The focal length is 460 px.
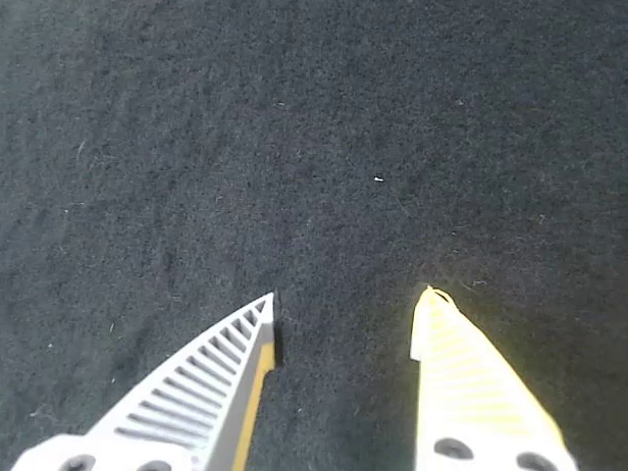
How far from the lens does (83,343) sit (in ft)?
0.555

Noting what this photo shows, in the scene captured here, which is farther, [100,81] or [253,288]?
[100,81]

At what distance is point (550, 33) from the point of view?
184mm

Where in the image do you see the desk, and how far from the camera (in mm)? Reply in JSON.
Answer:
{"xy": [293, 109], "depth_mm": 188}

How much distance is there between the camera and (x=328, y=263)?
16.6 cm

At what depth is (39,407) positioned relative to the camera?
16.4 cm

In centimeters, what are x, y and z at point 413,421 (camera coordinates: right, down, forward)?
(3.1, 5.8, 14.7)

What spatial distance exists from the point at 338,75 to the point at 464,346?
0.411 ft

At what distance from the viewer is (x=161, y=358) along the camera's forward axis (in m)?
0.163

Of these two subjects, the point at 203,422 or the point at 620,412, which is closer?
the point at 203,422

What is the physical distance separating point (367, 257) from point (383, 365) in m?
0.037

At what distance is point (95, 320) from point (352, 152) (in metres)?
0.115

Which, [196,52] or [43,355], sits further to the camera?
[196,52]

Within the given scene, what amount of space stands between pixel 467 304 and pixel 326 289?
47mm

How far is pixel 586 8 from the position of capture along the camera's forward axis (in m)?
0.185

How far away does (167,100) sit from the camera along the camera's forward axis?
198 millimetres

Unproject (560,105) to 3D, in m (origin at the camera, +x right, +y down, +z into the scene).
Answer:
(0.091, -0.048, 0.173)

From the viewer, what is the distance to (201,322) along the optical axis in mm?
165
